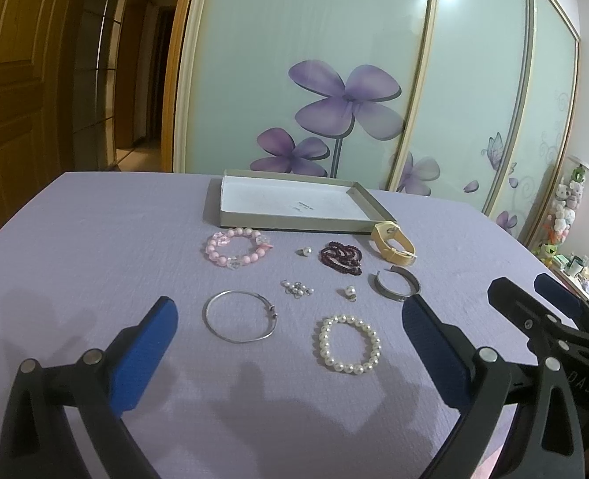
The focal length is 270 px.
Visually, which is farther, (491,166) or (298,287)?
(491,166)

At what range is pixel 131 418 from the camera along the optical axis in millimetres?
142

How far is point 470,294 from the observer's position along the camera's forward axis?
1.138ft

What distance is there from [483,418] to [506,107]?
1.618 m

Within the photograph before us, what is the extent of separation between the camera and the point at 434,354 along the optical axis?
0.265 feet

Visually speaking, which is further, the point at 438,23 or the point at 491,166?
the point at 491,166

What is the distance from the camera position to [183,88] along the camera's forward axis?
0.685m

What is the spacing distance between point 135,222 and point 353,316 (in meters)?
0.327

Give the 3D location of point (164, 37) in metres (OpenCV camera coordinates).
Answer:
(-1.696, -2.588, 2.475)

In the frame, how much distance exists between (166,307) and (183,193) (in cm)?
40.2

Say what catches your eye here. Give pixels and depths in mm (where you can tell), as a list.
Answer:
- thin silver bangle (240,316)
- open shallow box (292,205): 487 mm
- beige watch (394,243)
- grey cuff (396,285): 344 mm
- bench (72,223): 312 mm
- dark red bead string (342,259)

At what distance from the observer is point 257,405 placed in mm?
182

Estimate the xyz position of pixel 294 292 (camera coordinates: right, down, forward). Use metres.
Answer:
(0.000, 0.059, 0.300)

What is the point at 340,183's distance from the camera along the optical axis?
590 mm

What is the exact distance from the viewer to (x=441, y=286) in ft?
1.161

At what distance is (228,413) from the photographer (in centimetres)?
17.1

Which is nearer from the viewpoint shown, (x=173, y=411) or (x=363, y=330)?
(x=173, y=411)

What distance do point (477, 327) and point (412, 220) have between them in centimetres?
30.1
